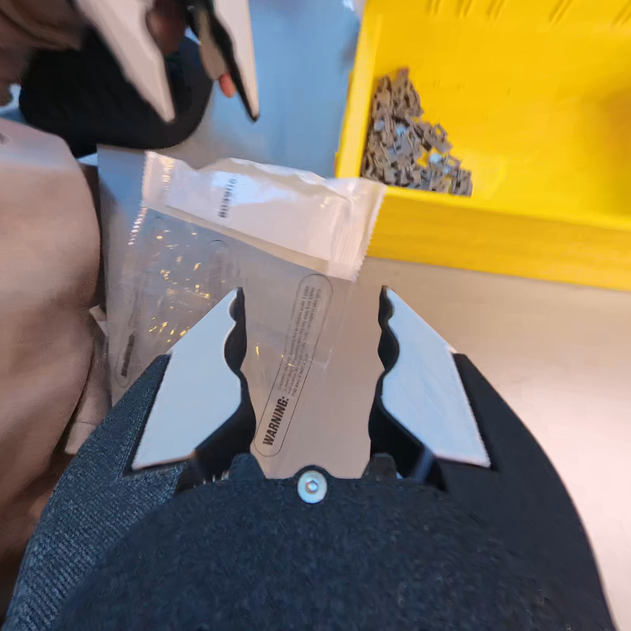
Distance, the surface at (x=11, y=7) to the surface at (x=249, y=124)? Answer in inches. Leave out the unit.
7.0
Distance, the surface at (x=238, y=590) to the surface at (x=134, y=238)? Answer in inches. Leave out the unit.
10.7
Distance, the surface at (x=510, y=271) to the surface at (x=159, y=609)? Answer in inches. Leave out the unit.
10.0
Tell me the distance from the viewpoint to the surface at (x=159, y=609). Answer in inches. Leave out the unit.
1.5
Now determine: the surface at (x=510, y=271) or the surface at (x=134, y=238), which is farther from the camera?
surface at (x=134, y=238)
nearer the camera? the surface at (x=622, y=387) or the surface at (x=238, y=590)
surface at (x=238, y=590)
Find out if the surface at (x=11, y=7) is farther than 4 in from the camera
yep
